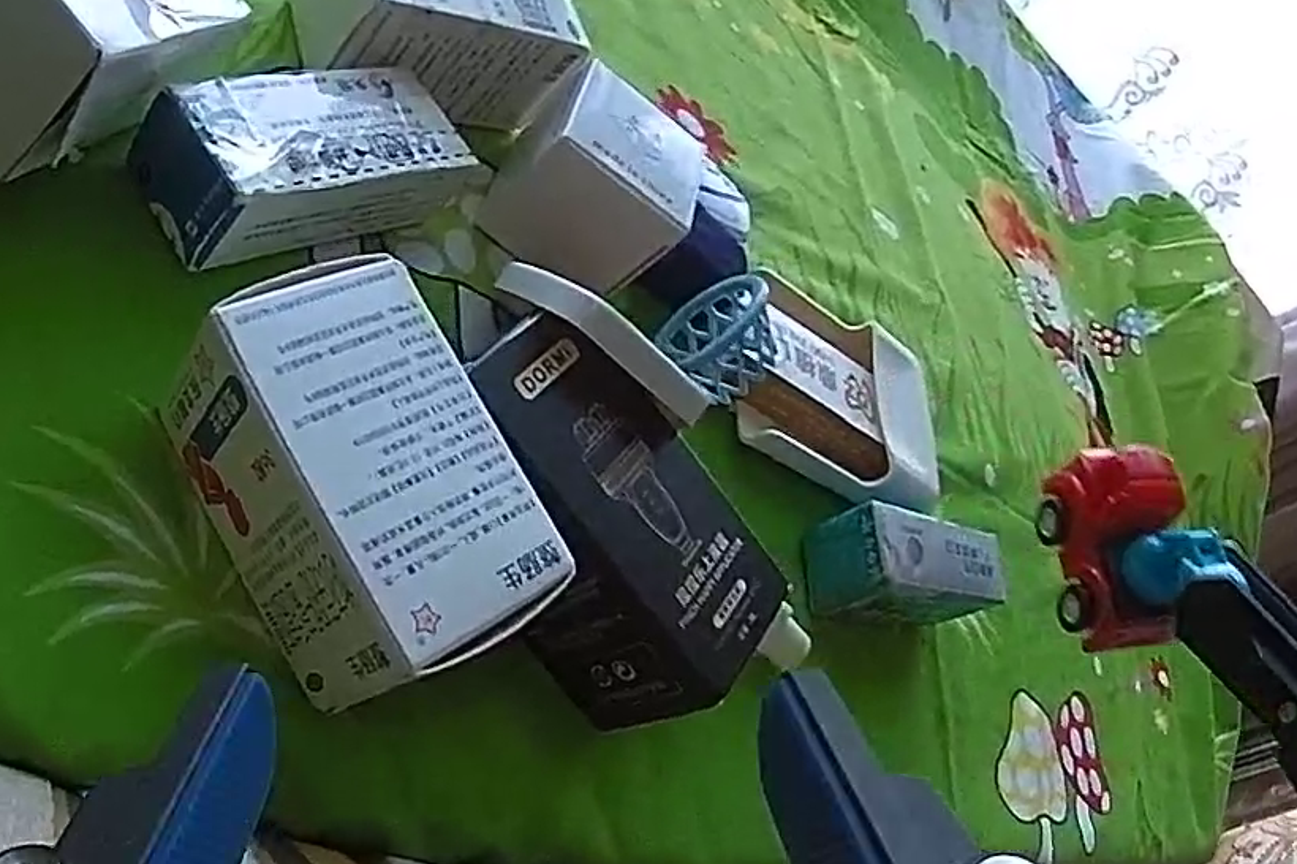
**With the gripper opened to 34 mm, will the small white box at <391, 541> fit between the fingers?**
no

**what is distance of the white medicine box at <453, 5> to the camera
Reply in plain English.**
From the lens, the white medicine box at <453, 5> is about 222 mm away.

